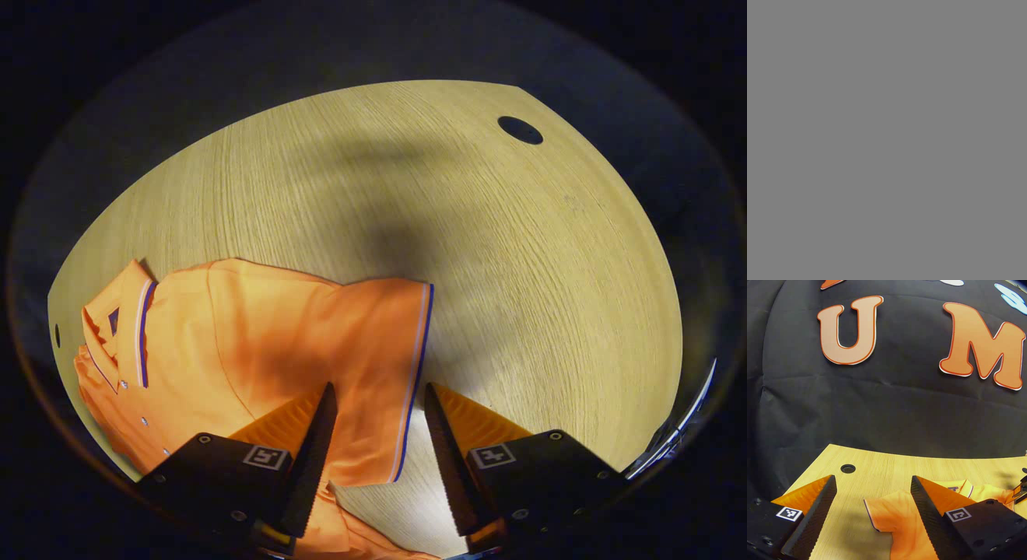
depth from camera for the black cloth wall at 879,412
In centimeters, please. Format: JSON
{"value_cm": 54}
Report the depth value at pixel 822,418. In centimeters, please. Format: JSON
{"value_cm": 57}
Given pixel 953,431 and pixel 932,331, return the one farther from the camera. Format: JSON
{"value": "pixel 953,431"}
